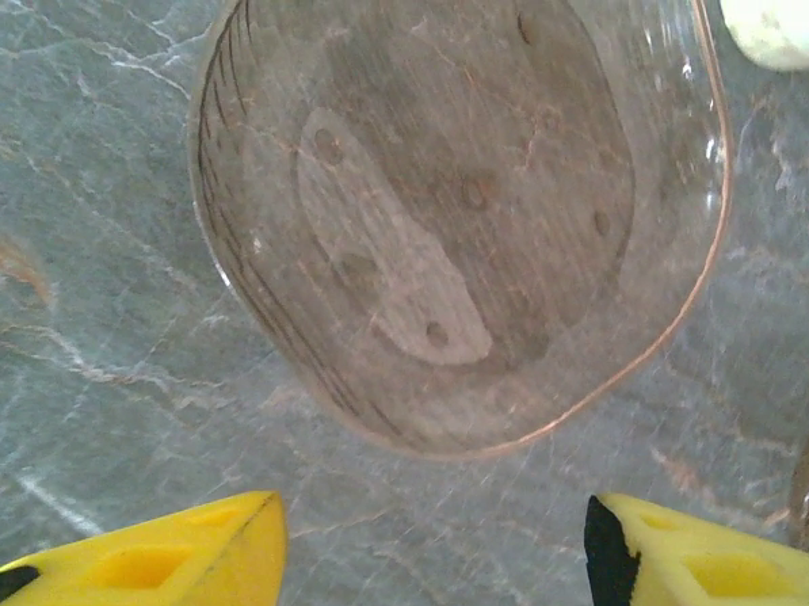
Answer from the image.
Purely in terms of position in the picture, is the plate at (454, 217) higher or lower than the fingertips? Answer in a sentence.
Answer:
In the picture, the plate at (454, 217) appears higher than the fingertips.
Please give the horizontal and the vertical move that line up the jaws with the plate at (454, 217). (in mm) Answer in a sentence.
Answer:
To line the gripper up with the plate, it should move 6 millimeters to the right and 33 millimeters up.
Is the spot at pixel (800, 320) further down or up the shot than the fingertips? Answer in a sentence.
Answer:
In the shot, the spot at pixel (800, 320) appears further up.
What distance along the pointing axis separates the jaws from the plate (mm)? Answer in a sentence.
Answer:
The approach-axis offset between the TCP and the plate is 86 millimeters.
